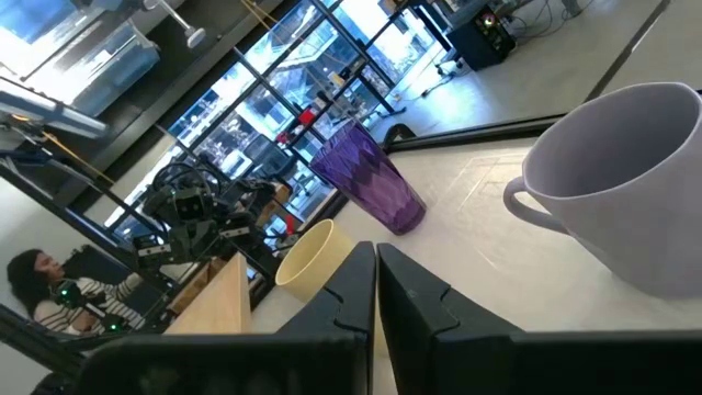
Q: Range to the lavender-grey mug @ <625, 187>?
A: approximately 0.16 m
Q: Along the viewing direction, how far away is pixel <472, 206>?
A: approximately 0.43 m
Q: In this picture, how far from the camera is pixel <100, 211>?
A: approximately 3.14 m
Q: Depth estimate for pixel <495, 19>, please.
A: approximately 3.38 m
Q: How far is pixel <495, 19> located from the lavender-grey mug @ <625, 187>?
A: approximately 3.86 m
